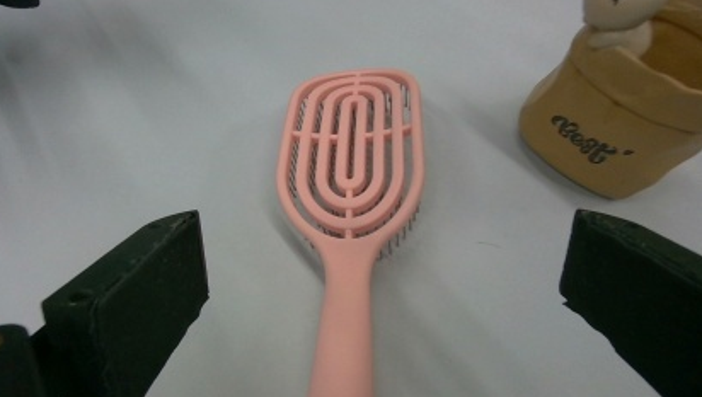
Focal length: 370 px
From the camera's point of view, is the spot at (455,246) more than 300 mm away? no
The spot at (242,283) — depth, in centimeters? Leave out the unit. 18.7
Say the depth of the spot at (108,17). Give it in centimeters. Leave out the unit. 30.4
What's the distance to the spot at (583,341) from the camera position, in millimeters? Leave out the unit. 169
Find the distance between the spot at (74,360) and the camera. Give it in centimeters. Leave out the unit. 5.7
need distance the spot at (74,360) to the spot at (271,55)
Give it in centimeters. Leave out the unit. 25.6
